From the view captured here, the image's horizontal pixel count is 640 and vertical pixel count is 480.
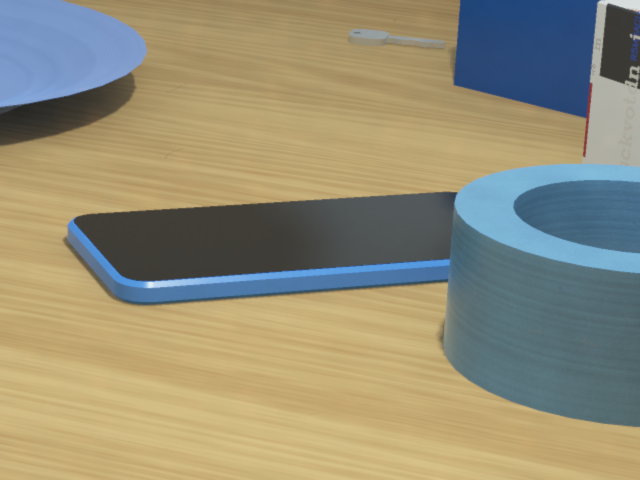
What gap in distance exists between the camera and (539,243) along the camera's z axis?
2.232ft

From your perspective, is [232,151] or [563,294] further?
[232,151]

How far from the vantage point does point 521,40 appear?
1023mm

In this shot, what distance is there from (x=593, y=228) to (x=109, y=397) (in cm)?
18.0

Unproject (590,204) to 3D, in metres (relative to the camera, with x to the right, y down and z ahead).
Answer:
(0.089, -0.012, 0.750)

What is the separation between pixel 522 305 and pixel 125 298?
14.4 cm

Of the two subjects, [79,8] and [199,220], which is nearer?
[199,220]

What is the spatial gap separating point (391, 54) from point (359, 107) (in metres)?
0.10

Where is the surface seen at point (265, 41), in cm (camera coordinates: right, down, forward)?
(-2.7, -9.7, 111.4)

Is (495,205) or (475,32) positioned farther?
(475,32)

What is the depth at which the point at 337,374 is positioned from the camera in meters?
0.70

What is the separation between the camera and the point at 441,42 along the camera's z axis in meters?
1.12

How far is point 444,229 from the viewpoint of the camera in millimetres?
818

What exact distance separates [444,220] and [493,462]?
198 mm

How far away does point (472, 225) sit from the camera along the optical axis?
2.275 feet

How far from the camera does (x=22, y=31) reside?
1057mm

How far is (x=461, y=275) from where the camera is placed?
0.70m
